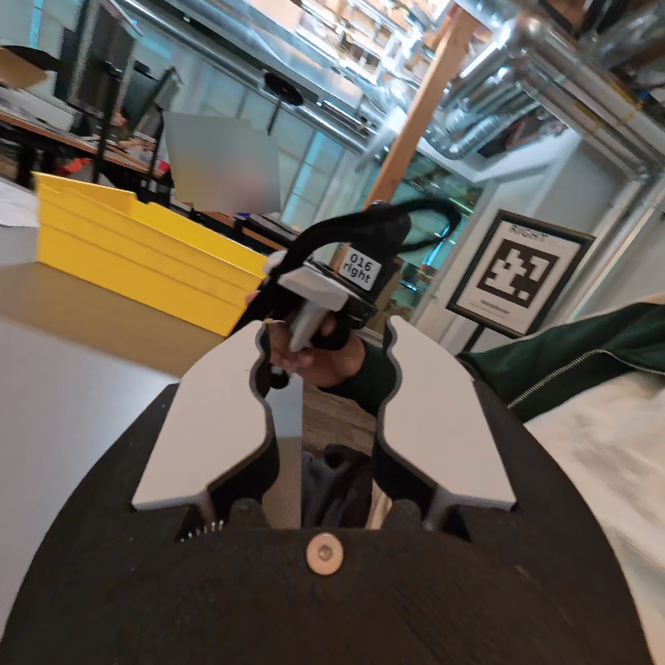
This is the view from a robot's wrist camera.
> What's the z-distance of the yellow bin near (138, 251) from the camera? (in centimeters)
38
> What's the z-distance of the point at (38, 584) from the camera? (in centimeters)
5
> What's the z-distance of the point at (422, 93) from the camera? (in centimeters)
260
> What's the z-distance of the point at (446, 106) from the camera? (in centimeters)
291
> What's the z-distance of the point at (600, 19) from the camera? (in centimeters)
212
